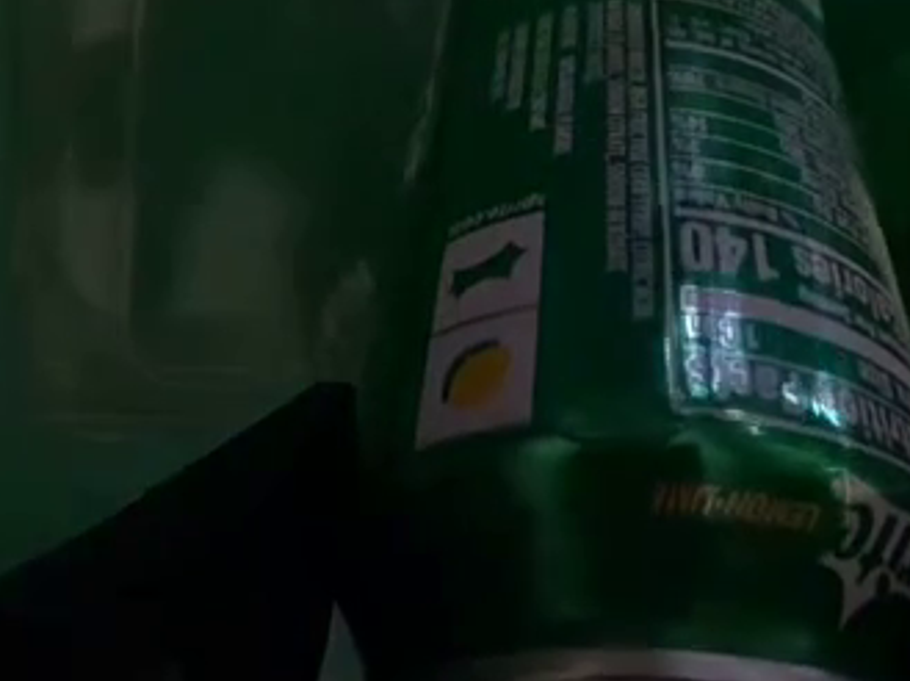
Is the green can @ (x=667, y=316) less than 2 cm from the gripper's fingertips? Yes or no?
No.
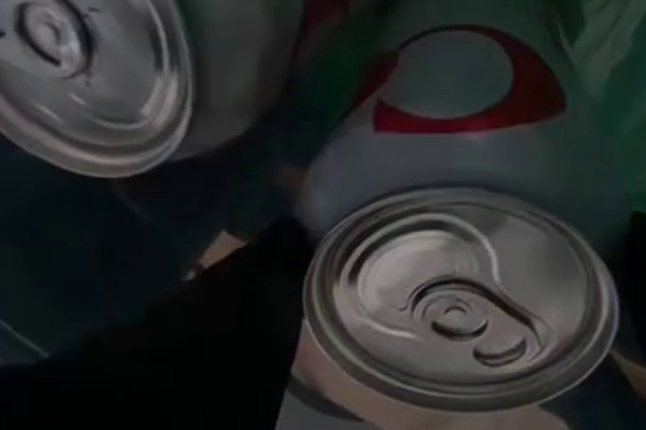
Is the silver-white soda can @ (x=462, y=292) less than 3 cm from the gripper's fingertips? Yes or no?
Yes.
